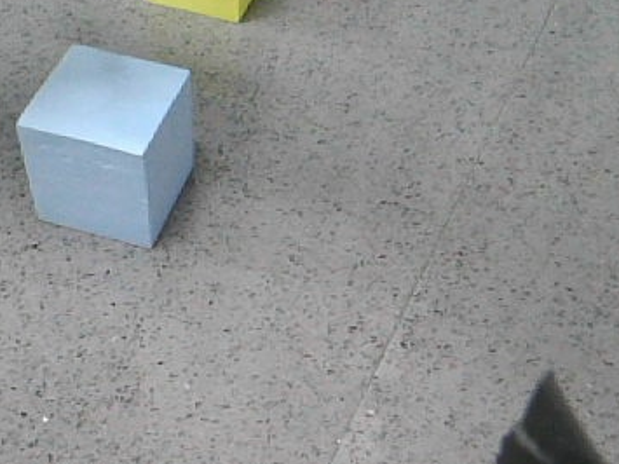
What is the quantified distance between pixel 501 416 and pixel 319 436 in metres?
0.07

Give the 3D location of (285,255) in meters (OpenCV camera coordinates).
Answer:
(-0.011, 0.011, 0.397)

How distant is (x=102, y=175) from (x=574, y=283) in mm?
215

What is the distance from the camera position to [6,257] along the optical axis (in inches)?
15.04

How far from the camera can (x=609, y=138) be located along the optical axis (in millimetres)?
467

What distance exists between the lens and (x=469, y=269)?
1.315ft

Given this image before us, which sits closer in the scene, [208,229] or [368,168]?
[208,229]

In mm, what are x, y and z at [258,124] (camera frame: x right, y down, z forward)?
(-27, -56, 455)

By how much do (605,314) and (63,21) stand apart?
33.4 centimetres

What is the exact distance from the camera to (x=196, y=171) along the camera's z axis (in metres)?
0.43

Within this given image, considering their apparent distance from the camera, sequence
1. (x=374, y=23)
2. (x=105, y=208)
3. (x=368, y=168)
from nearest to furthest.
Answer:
1. (x=105, y=208)
2. (x=368, y=168)
3. (x=374, y=23)

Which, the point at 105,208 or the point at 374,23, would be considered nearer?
the point at 105,208

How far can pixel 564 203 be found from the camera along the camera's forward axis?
43.4cm

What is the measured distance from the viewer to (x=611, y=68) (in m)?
0.51

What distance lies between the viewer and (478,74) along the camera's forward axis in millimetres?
496

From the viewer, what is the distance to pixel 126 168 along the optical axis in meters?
0.36

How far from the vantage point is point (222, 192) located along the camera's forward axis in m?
0.42

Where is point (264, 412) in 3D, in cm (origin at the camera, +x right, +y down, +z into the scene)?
(-1.8, 7.2, 34.2)

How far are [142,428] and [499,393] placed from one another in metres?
0.15

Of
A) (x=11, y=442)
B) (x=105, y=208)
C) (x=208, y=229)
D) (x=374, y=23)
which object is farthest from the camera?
(x=374, y=23)

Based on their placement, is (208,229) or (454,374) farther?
(208,229)

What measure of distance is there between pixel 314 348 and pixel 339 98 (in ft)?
0.54

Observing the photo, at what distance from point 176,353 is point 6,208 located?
0.12 metres
